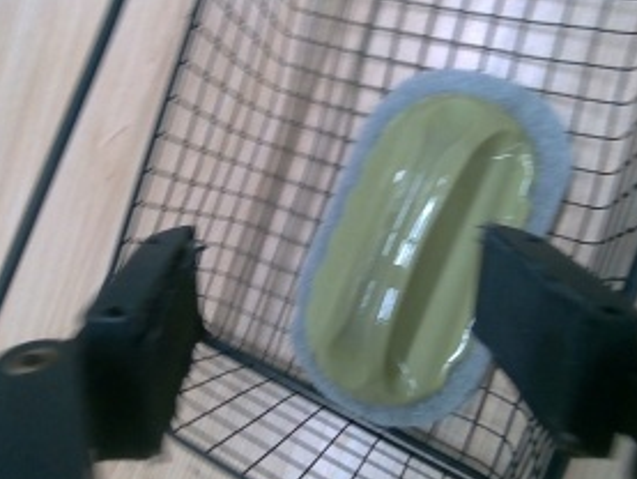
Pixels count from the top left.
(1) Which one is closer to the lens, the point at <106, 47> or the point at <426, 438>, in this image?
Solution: the point at <426, 438>
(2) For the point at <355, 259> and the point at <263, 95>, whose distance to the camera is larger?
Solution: the point at <263, 95>
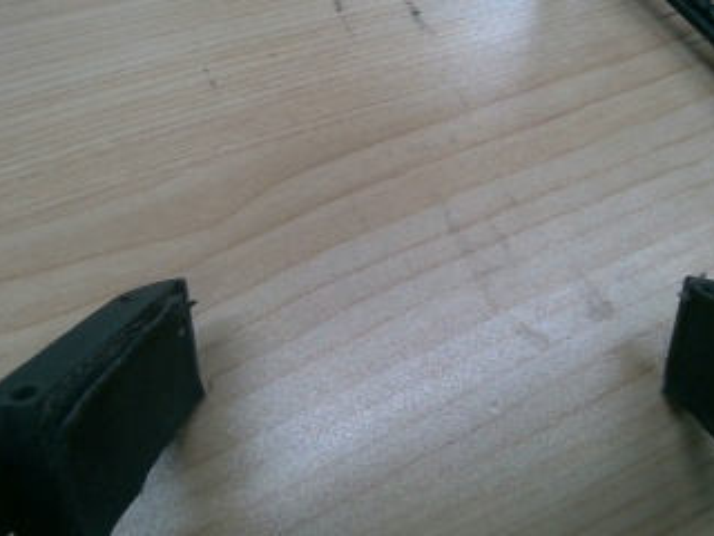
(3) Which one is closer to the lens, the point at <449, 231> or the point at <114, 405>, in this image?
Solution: the point at <114, 405>
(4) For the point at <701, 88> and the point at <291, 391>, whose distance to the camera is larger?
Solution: the point at <701, 88>
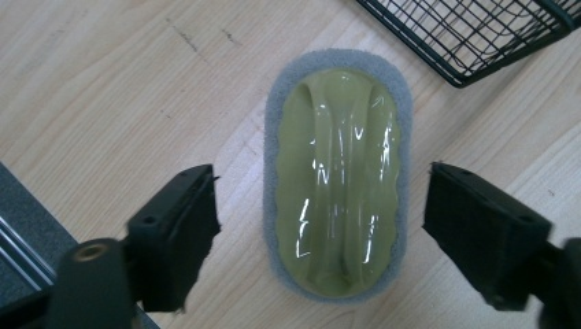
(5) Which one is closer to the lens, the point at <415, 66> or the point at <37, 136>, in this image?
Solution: the point at <415, 66>
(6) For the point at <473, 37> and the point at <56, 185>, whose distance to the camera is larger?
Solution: the point at <56, 185>
